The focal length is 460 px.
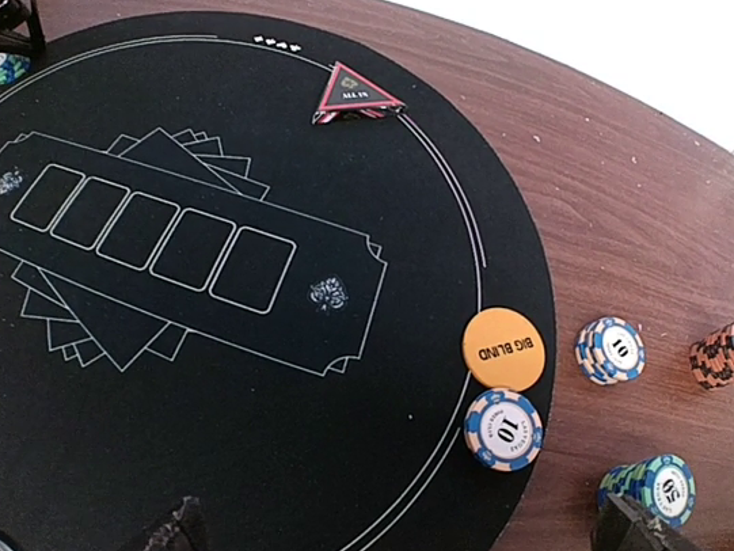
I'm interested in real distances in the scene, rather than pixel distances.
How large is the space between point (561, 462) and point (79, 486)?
237mm

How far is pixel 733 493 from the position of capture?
0.219 m

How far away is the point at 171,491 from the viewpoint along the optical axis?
0.173m

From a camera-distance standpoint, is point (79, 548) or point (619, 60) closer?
point (79, 548)

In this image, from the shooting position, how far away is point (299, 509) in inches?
7.11

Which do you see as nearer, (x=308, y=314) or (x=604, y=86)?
(x=308, y=314)

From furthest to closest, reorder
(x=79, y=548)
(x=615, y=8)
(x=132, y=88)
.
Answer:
(x=615, y=8) > (x=132, y=88) > (x=79, y=548)

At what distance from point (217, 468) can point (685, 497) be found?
0.760ft

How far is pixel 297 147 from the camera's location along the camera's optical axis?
0.936 feet

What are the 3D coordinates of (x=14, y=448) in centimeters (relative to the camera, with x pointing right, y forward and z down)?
(-16.8, 16.2, 7.9)

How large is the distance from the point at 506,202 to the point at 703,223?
231 millimetres

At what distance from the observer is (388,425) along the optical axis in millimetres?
208

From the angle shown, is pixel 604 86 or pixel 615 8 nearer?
pixel 615 8

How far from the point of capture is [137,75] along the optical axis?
0.296m

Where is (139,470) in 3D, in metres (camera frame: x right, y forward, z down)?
(-0.102, 0.174, 0.084)

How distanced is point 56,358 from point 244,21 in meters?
0.312

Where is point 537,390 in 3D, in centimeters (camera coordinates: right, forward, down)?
(9.1, 23.1, 6.2)

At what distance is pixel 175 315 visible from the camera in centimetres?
21.5

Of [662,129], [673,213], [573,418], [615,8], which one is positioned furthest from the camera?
[662,129]

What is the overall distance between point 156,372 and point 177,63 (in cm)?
24.0

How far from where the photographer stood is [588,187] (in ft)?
1.087

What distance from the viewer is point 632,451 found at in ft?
0.738

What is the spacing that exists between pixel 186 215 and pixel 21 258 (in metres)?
0.102
